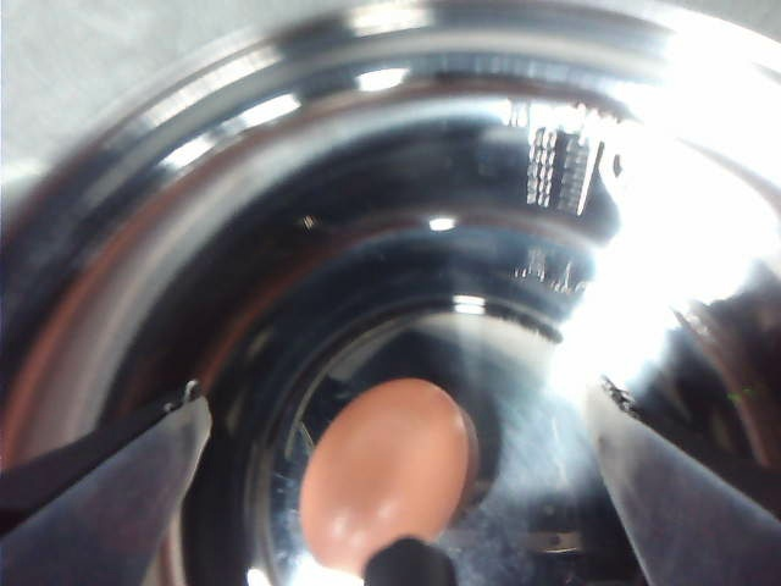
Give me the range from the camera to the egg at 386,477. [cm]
That's 14.1 cm.

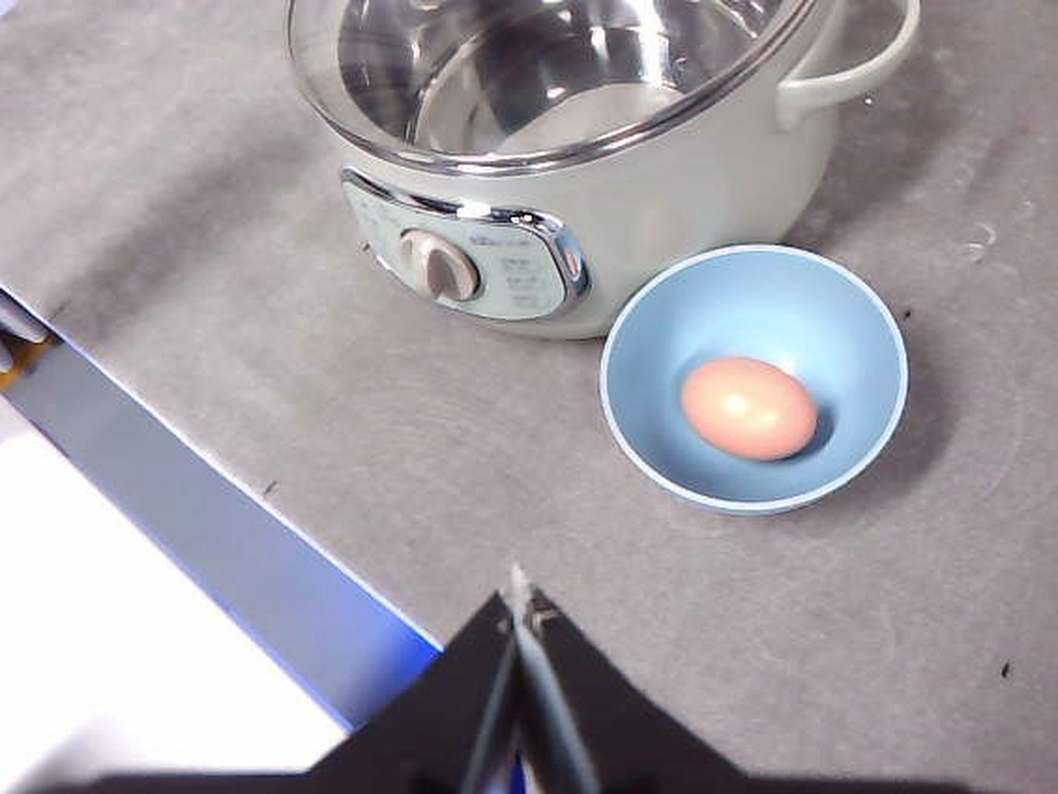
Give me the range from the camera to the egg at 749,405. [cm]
That's 35.5 cm.

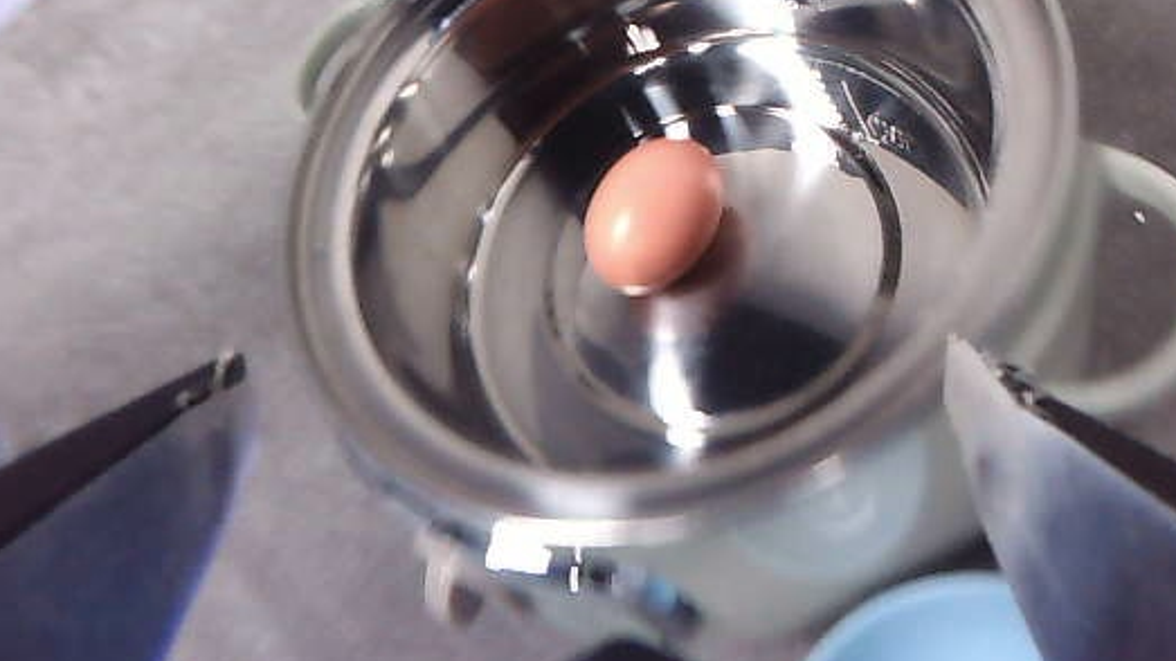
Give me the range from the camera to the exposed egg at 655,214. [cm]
That's 33.5 cm.

